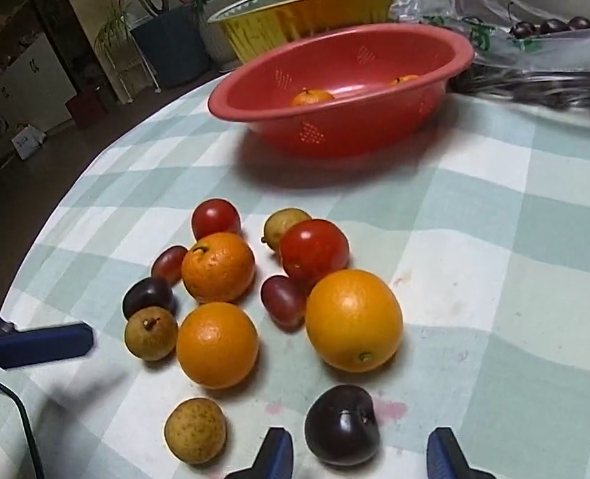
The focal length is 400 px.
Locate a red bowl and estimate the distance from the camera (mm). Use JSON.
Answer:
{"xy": [343, 85], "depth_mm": 357}

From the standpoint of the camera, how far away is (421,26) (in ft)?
0.982

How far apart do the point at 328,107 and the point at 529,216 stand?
123 mm

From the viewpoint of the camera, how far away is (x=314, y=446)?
122 mm

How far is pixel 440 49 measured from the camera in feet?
0.906

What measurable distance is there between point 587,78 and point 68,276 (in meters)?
0.438

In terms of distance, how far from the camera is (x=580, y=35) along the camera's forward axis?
0.628 feet

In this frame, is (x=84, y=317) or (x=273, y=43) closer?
(x=84, y=317)

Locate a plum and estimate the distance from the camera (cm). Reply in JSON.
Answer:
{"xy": [341, 424], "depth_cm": 11.9}

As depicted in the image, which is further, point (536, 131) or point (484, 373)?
point (536, 131)

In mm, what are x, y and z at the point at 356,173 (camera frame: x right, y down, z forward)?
(38, -44, 254)

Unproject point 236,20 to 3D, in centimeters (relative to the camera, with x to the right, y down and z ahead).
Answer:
(-6.8, -23.3, 36.8)

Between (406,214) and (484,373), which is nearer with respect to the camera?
(484,373)

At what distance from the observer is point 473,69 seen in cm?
27.8

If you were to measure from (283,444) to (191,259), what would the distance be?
0.386 feet

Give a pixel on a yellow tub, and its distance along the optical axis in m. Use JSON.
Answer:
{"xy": [304, 17], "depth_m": 0.346}

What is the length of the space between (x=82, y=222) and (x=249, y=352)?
28.6cm

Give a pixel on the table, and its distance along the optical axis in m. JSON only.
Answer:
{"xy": [581, 278], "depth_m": 0.150}

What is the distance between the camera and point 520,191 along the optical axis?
20.2 centimetres

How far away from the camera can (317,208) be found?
0.239m

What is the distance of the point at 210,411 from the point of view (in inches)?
5.60
